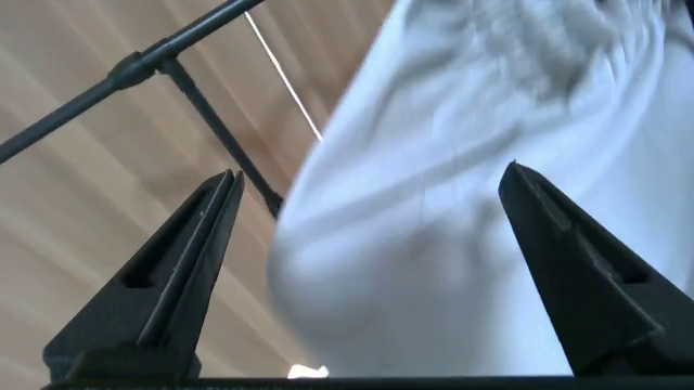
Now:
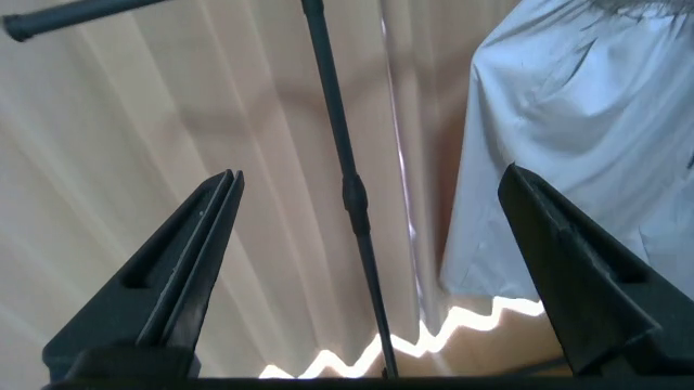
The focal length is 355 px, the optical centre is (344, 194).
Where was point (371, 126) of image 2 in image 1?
[299, 144]
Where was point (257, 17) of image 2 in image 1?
[175, 91]
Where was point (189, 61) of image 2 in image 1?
[134, 140]
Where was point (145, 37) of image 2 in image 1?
[95, 134]
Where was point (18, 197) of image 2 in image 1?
[40, 284]
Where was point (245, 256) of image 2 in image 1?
[236, 278]
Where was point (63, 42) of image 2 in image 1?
[35, 157]
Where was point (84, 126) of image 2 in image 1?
[71, 214]
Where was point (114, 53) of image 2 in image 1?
[75, 153]
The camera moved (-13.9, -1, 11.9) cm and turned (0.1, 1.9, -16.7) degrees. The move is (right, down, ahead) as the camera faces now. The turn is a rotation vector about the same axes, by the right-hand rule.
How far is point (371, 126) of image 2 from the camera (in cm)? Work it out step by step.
Same point in image 1: (299, 144)
Lens distortion: small
Corrected for the turn = (299, 144) rotated by (-0.1, -1.9, 16.7) degrees = (303, 132)
Shift in x = 303 - 371 = -68 px
Pixels from centre = 303 - 344 = -41 px
Depth = (focal length * move right - pixels from centre * move ahead) / shift = (355 * (-13.9) - (-41) * 11.9) / (-68) = (-4934.5 - (-487.9)) / (-68) = -4446.6 / (-68) = 65.4 cm
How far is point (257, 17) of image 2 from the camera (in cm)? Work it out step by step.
Same point in image 1: (175, 91)
Lens distortion: small
Corrected for the turn = (175, 91) rotated by (-0.1, -1.9, 16.7) degrees = (198, 44)
Shift in x = 198 - 257 = -59 px
Pixels from centre = 198 - 344 = -146 px
Depth = (focal length * move right - pixels from centre * move ahead) / shift = (355 * (-13.9) - (-146) * 11.9) / (-59) = (-4934.5 - (-1737.4)) / (-59) = -3197.1 / (-59) = 54.2 cm
